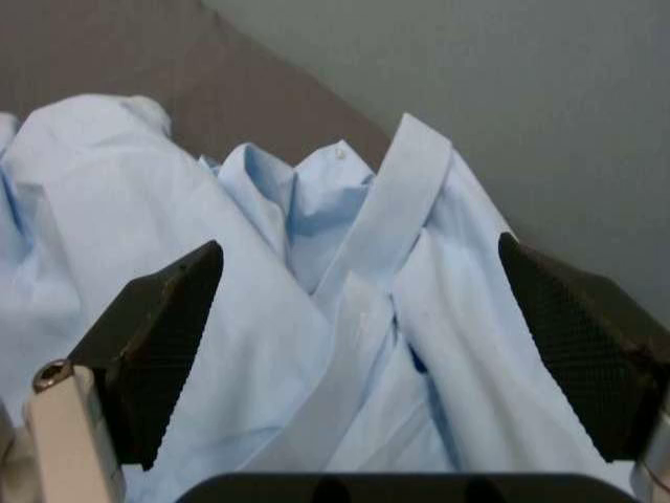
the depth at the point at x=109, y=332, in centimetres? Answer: About 7.7 cm from the camera.
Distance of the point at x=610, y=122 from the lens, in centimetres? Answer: Depth: 38.3 cm.
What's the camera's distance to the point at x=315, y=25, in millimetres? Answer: Depth: 514 mm.
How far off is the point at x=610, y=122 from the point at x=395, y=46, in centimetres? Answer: About 26.6 cm apart.
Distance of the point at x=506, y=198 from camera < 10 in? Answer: no
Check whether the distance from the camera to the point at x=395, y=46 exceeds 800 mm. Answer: no
